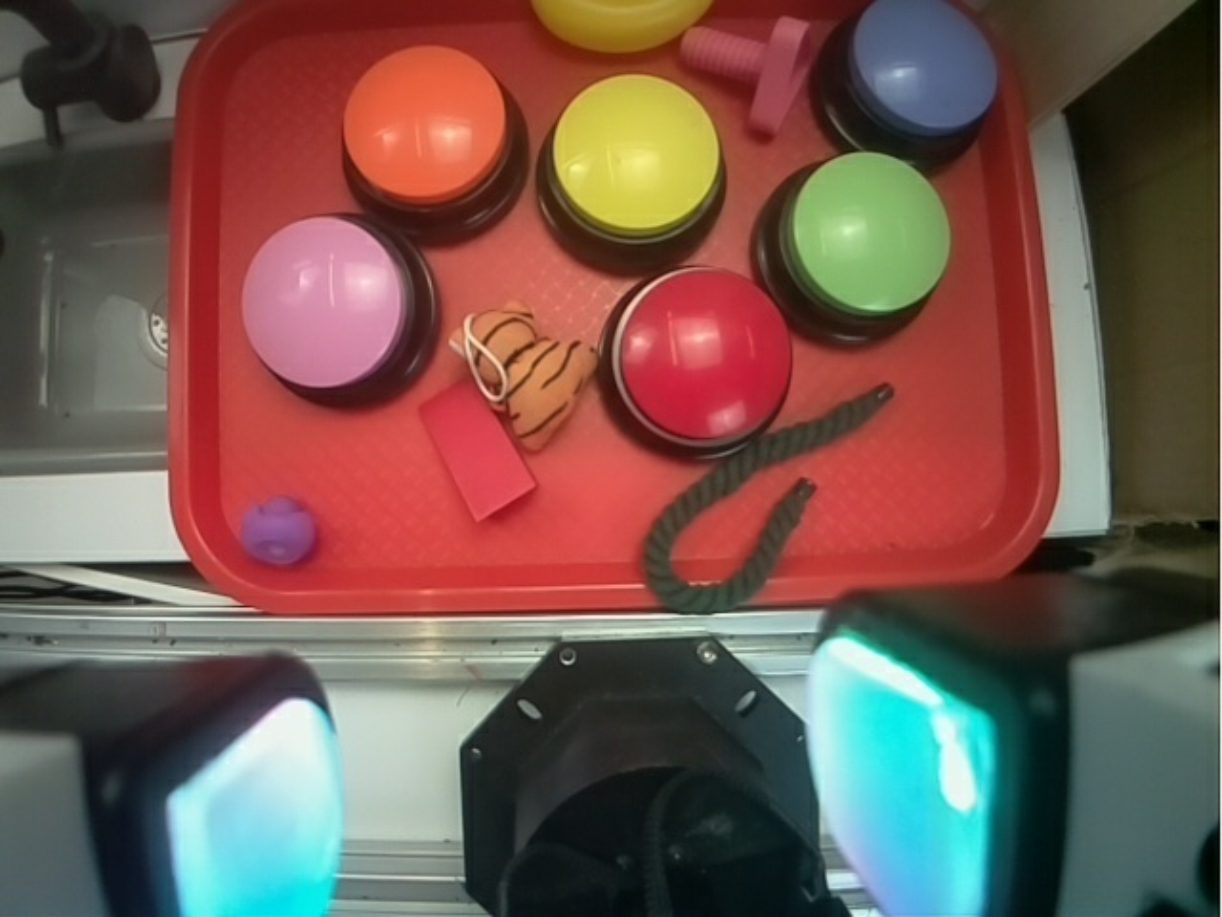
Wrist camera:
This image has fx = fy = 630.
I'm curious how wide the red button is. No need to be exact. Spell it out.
three inches

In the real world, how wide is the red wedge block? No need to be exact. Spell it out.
one inch

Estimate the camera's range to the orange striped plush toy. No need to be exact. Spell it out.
ten inches

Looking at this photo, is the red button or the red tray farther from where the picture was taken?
the red tray

